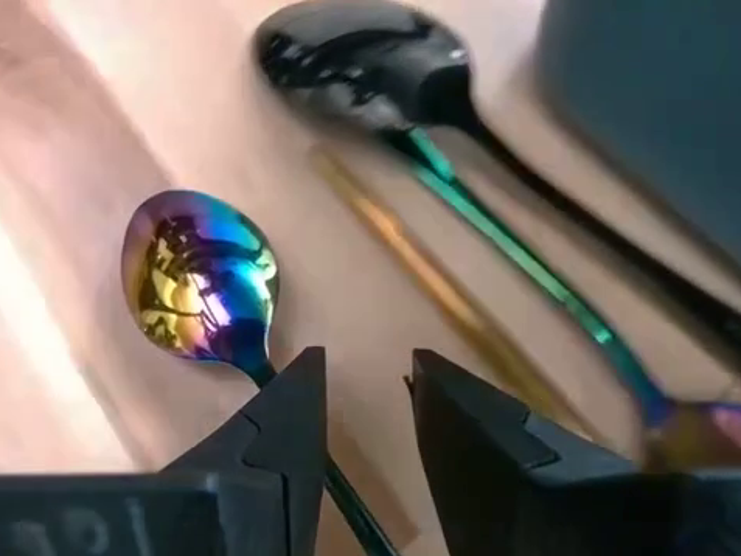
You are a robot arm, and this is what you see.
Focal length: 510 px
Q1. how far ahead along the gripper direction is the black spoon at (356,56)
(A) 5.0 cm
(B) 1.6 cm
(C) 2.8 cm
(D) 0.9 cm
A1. (A)

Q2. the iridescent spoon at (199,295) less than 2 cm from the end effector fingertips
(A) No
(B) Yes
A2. (A)

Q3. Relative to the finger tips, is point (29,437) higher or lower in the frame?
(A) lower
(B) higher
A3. (A)

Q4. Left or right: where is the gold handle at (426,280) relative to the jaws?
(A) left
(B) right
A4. (B)

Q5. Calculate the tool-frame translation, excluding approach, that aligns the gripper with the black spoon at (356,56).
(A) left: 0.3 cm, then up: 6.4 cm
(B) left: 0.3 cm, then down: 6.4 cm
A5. (A)

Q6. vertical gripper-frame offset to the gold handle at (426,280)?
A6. Up: 1.2 cm

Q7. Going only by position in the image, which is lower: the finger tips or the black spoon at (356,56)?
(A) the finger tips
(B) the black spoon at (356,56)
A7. (A)

